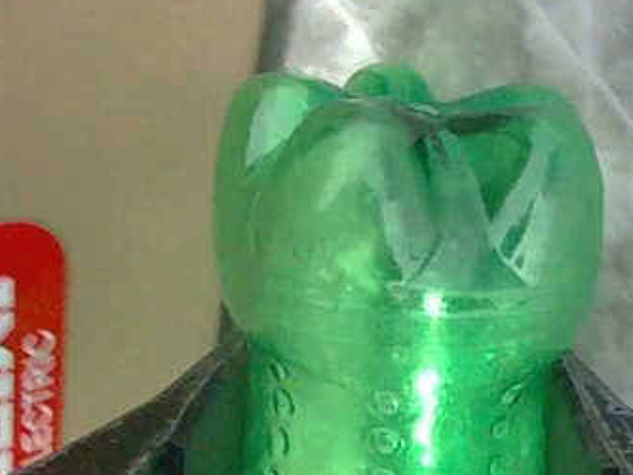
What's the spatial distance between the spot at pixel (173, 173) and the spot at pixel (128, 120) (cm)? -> Around 1.8 cm, point to point.
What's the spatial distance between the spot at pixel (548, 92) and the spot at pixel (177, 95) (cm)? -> Around 6.8 cm, point to point.
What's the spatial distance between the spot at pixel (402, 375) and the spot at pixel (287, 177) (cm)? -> Around 3.0 cm, point to point.
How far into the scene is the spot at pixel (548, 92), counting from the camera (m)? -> The camera is 0.127 m from the spot at pixel (548, 92).
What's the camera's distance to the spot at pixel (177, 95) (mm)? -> It's about 156 mm away.
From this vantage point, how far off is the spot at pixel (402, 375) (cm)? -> It's roughly 11.0 cm from the lens.
